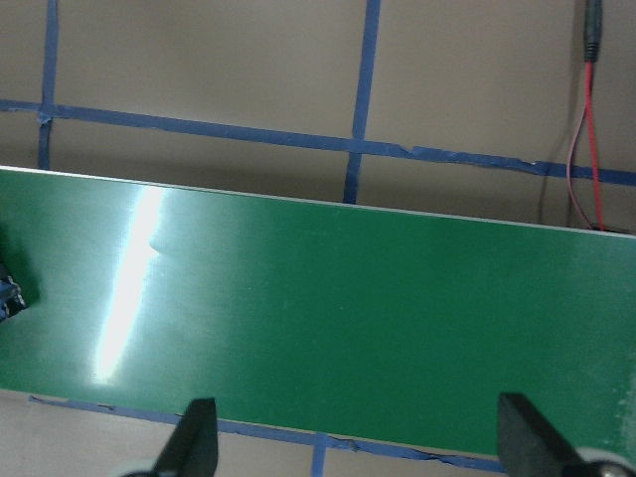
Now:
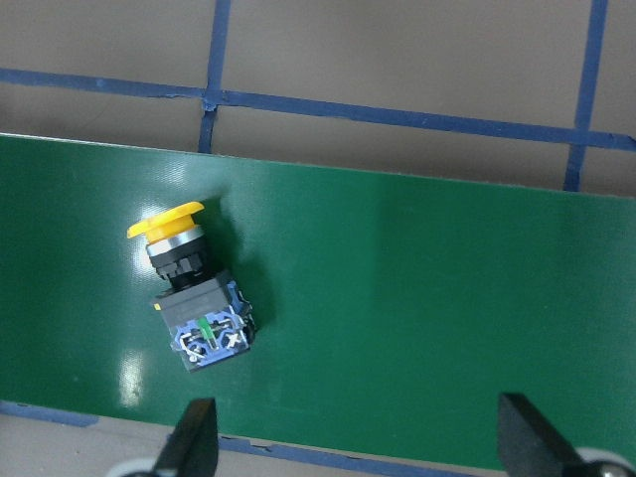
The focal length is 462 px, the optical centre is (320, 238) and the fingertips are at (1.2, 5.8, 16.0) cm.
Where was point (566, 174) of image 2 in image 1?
[347, 177]
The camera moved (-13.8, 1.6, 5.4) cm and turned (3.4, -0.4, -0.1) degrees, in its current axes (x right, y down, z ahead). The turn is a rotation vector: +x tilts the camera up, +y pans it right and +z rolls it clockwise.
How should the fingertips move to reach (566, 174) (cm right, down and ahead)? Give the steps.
In image 1: (347, 177)
Lens distortion: small
Corrected for the turn = (347, 177) rotated by (-3.4, 0.4, 0.1) degrees = (350, 205)
Shift in x = 350 - 566 = -216 px
Pixels from centre = 350 - 320 = 30 px
Depth = (focal length * move right - pixels from centre * move ahead) / shift = (462 * (-13.8) - 30 * 5.4) / (-216) = (-6375.6 - 162) / (-216) = -6537.6 / (-216) = 30.3 cm
Right of the camera = (x - centre x) * depth / focal length = (566 - 320) * 30.3 / 462 = 16.1 cm
Down from the camera = (y - centre y) * depth / focal length = (174 - 238) * 30.3 / 462 = -4.2 cm
Offset = (right, down, depth) - fingertips = (16.1, -4.2, 30.3) - (1.2, 5.8, 16.0) = (14.9, -10.0, 14.3) cm
Between the fingers? no
